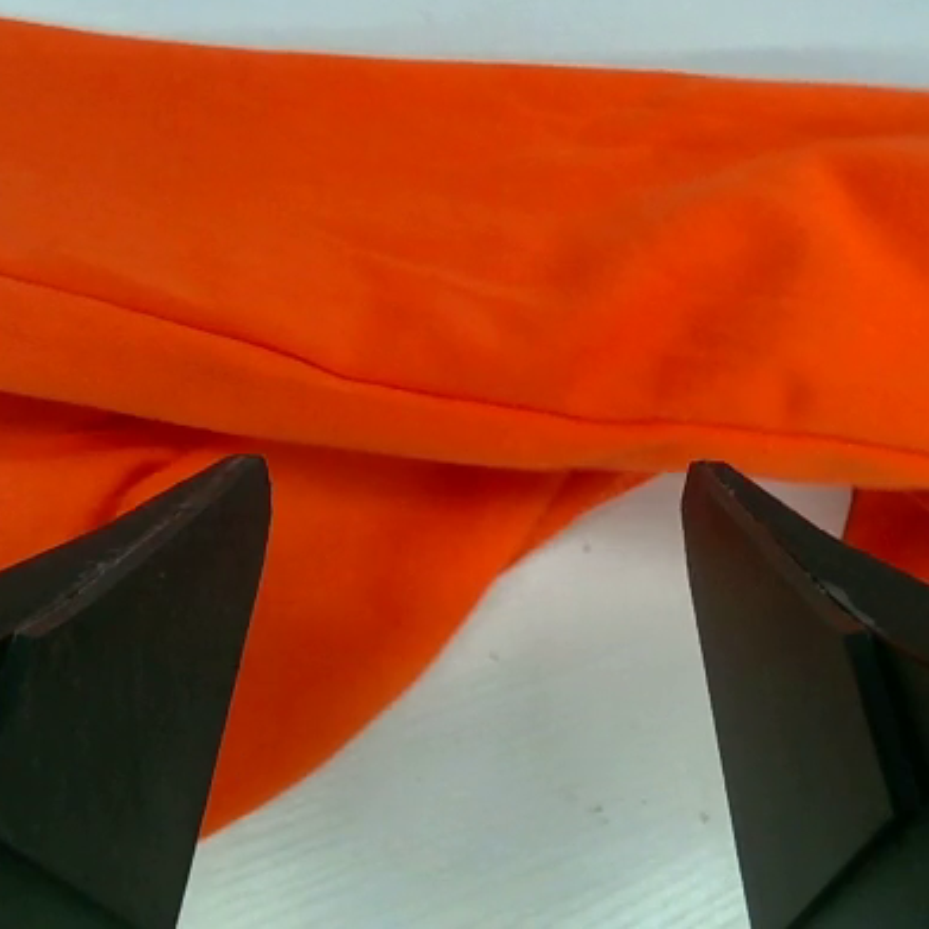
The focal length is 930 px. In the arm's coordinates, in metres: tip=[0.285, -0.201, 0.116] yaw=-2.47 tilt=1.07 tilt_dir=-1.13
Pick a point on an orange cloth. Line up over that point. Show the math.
Orange cloth: pixel (70, 269)
Where the gripper would land: (351, 487)
Error right in the picture ≈ -0.066 m
Error up in the picture ≈ 0.046 m
Picture right, in the arm's axes = (cos(yaw), sin(yaw)) = (cos(-2.47), sin(-2.47)) = (-0.783, -0.622)
Picture up, in the arm's axes = (-sin(yaw), cos(yaw)) = (0.622, -0.783)
Move = error right · picture right + error up · picture up = -0.066 · (-0.783, -0.622) + 0.046 · (0.622, -0.783) = (0.080, 0.005) m
Target = tip + move = (0.285, -0.201) + (0.080, 0.005) = (0.365, -0.196) m
Distance to move = √(0.080² + 0.005²) = 0.080 m
Lined up already (within 0.02 m)? 0.080 ≥ 0.02, so no
